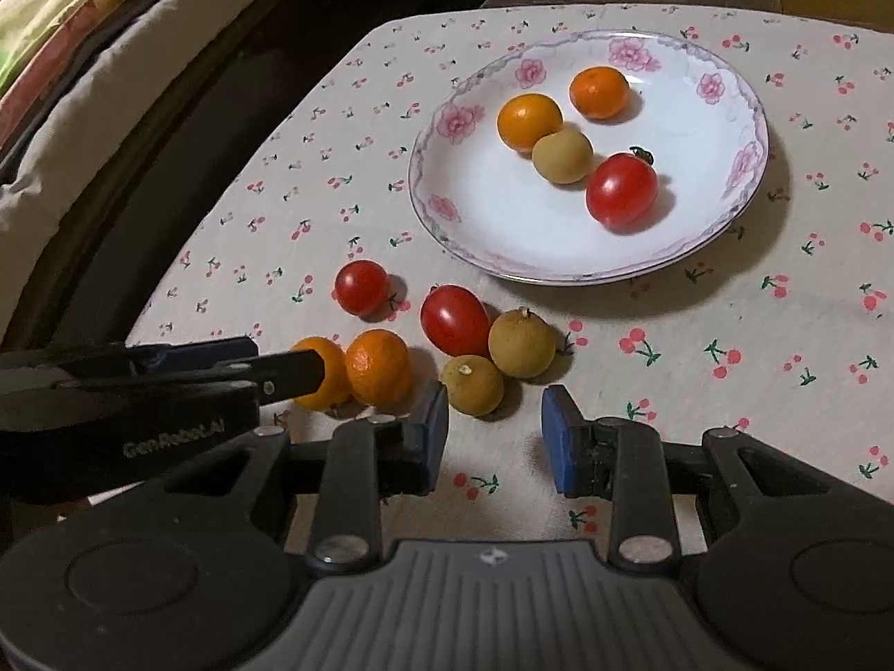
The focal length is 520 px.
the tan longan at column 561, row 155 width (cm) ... 3.1
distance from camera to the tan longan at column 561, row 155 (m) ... 0.255
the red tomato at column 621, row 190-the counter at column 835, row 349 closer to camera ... counter
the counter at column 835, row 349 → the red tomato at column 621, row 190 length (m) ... 0.121
